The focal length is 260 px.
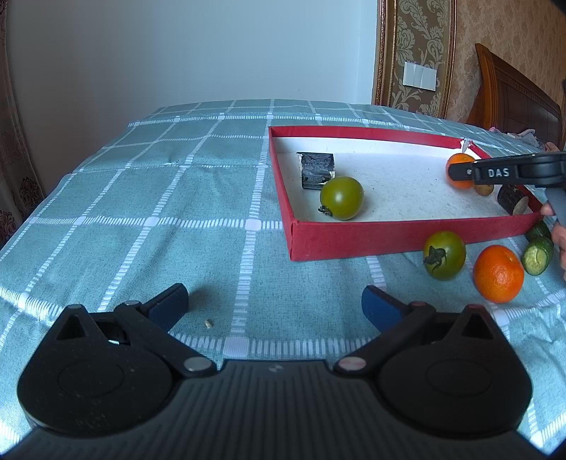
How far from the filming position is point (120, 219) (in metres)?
0.217

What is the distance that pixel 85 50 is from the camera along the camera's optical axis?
517mm

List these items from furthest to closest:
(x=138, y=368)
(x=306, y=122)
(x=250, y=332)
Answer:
(x=306, y=122)
(x=250, y=332)
(x=138, y=368)

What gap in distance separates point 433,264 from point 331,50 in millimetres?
833

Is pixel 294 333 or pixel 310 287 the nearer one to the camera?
pixel 294 333

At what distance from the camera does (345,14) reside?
0.648 meters

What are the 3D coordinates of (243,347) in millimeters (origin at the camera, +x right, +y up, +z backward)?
(-17, -66, -129)

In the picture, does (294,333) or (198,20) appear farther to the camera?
(198,20)

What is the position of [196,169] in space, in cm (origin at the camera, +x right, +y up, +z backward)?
(-9.0, 6.2, -28.9)

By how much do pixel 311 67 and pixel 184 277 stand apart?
81.9 centimetres

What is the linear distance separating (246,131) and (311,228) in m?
0.295

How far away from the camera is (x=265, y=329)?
0.140 metres

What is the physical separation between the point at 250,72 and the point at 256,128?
444 mm

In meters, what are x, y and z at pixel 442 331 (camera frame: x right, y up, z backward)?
(0.064, -0.042, -0.081)

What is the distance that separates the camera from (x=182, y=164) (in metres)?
0.307

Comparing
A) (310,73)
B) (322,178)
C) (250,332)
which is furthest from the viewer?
(310,73)

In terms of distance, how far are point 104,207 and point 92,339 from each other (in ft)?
0.713

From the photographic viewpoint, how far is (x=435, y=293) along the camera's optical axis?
15.4cm

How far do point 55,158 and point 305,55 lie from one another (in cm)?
93.4

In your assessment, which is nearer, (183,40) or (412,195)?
(412,195)

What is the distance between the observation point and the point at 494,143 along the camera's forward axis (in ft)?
1.561

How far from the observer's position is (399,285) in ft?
0.528

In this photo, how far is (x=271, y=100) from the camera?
0.591 meters
